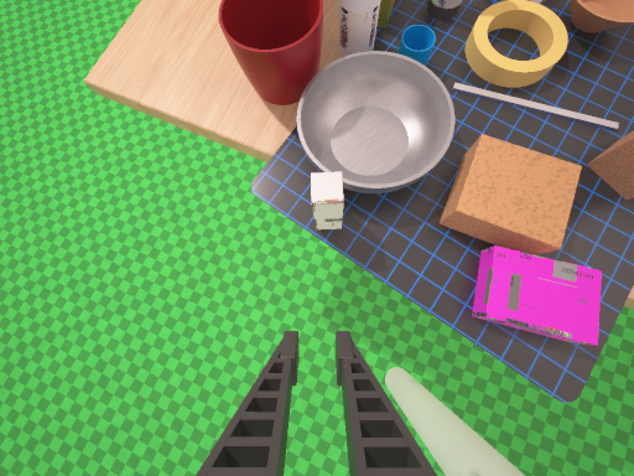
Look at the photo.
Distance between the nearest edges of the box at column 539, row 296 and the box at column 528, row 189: 0.005 m
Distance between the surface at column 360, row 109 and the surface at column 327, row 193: 0.171 m
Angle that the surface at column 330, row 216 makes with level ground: 90 deg
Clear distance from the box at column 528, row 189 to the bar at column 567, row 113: 0.086 m
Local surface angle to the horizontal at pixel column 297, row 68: 84 deg
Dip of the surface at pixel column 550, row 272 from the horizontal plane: 0 deg
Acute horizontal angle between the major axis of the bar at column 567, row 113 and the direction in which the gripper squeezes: 20 deg
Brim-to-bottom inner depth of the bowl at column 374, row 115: 0.046 m
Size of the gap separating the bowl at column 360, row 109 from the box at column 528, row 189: 0.027 m
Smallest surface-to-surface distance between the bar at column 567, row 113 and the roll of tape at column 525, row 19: 0.015 m
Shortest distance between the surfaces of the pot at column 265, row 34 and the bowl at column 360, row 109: 0.011 m
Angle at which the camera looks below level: 76 deg
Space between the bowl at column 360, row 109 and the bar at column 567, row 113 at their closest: 0.052 m
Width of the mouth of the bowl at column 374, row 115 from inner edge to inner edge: 0.157 m
